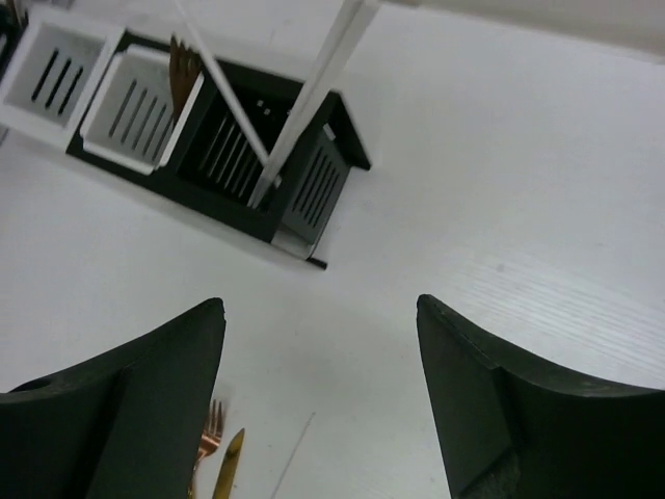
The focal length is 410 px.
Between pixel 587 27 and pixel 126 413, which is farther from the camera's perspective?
pixel 587 27

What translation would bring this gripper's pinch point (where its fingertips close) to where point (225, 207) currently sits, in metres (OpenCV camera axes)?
(-0.065, -0.048, 0.116)

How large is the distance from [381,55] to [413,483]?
386mm

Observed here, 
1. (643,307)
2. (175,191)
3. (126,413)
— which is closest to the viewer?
(126,413)

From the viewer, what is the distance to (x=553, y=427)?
56 millimetres

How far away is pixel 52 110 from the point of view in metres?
0.370

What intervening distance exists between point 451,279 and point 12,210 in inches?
20.04

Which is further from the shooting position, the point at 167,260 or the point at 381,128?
the point at 167,260

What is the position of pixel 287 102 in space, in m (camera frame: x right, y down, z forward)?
(-0.031, -0.100, 0.272)

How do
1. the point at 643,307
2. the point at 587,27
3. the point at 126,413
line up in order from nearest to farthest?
the point at 126,413 → the point at 643,307 → the point at 587,27

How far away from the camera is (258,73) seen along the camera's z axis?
0.277 m

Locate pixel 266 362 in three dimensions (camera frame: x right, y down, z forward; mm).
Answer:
(-62, 101, 376)

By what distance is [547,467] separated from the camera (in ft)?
0.201

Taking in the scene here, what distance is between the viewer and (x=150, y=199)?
17.27 inches

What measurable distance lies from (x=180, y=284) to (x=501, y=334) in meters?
0.303

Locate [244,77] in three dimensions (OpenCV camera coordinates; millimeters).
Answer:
(-61, -119, 279)

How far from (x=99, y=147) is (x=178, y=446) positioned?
10.53 inches

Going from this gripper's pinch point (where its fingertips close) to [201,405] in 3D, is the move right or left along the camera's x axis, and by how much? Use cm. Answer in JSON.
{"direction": "left", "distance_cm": 3.5}

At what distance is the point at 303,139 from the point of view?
0.846 ft

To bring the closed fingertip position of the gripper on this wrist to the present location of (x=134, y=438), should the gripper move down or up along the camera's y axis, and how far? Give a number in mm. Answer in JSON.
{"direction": "down", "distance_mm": 19}

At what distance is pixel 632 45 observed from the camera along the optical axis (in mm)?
344

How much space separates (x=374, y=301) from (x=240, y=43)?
0.315 meters

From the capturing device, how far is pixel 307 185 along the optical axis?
291 mm

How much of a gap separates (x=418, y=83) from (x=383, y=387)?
0.278 m

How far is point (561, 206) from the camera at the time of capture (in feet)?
1.103

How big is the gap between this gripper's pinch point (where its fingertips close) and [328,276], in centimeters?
22.6

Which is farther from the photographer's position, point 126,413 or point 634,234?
point 634,234
